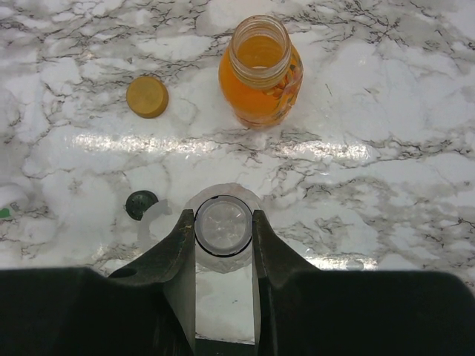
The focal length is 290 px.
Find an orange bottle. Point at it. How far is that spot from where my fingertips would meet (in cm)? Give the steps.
Where the fingertips would meet: at (227, 218), depth: about 14.9 cm
Orange bottle: at (261, 70), depth: about 17.2 cm
Ahead = object depth - fingertip depth = 17.2 - 14.9 = 2.3 cm
Right of the fingertips: about 1.9 cm
Down from the fingertips: about -8.4 cm
Straight-line distance = sqrt(ahead^2 + right^2 + down^2) = sqrt(2.3^2 + 1.9^2 + (-8.4)^2) = 8.9 cm
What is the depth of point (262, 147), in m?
0.285
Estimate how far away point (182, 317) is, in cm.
8.3
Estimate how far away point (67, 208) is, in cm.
29.7
